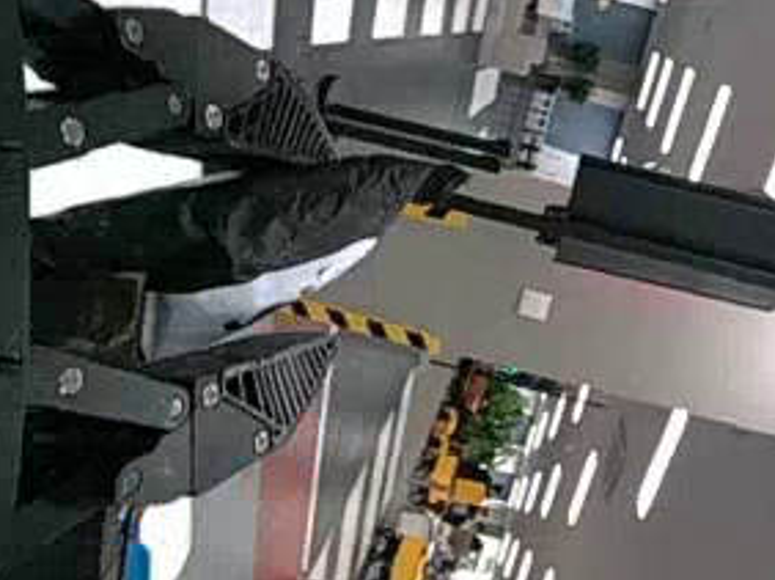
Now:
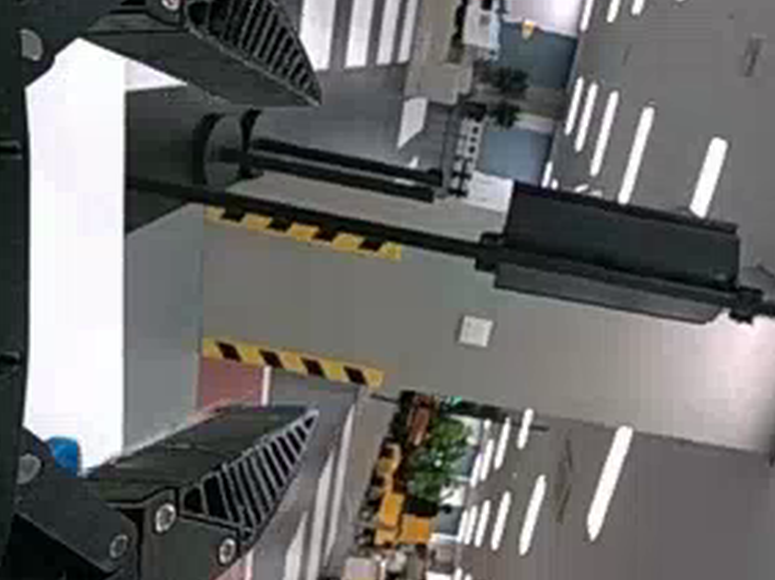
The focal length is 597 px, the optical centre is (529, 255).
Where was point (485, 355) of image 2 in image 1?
[542, 329]
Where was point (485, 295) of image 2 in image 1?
[545, 268]
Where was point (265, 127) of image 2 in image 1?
[339, 94]
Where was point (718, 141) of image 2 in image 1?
out of view
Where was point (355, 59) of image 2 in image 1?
[430, 27]
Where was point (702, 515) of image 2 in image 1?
[755, 505]
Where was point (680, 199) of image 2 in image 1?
[753, 180]
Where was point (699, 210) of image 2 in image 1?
[773, 192]
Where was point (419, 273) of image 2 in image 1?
[482, 243]
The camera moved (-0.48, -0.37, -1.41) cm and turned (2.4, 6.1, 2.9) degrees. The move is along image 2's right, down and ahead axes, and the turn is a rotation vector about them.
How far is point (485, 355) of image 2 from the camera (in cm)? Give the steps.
Same point in image 1: (542, 329)
Lens distortion: small
With the camera's turn undone = (542, 329) rotated by (-2.4, -6.1, -2.9) degrees = (483, 356)
Shift in x = 483 − 485 = -2 px, too small to triangulate
Estimated depth ≈ 252.8 cm
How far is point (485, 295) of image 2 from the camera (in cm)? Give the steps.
Same point in image 1: (545, 268)
Lens distortion: small
With the camera's turn undone = (545, 268) rotated by (-2.4, -6.1, -2.9) degrees = (483, 294)
Shift in x = 483 − 485 = -2 px, too small to triangulate
Estimated depth ≈ 245.1 cm
